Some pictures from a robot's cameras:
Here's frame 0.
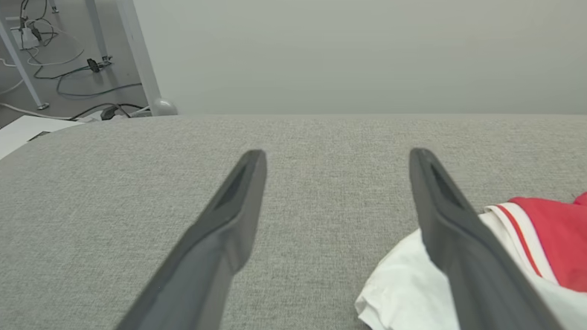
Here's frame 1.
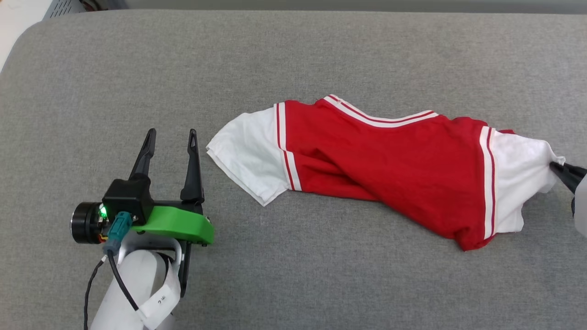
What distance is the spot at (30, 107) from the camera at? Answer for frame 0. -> 1.186 meters.
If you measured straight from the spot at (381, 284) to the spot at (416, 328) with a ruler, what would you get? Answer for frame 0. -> 0.026 meters.
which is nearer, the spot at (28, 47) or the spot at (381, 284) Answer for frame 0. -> The spot at (381, 284).
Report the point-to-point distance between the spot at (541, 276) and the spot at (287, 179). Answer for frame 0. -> 0.173 meters.
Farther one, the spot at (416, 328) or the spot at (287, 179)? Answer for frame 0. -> The spot at (287, 179).
